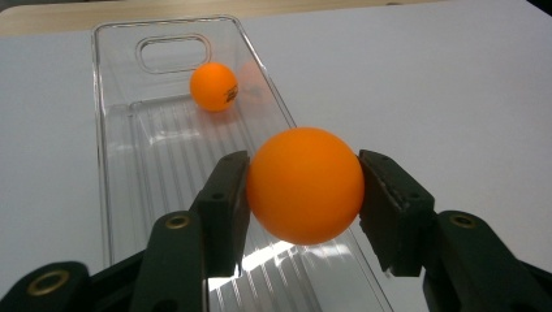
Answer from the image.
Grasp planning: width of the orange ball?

The orange ball: about 34 millimeters.

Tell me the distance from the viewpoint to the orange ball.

Approximately 71 millimeters.

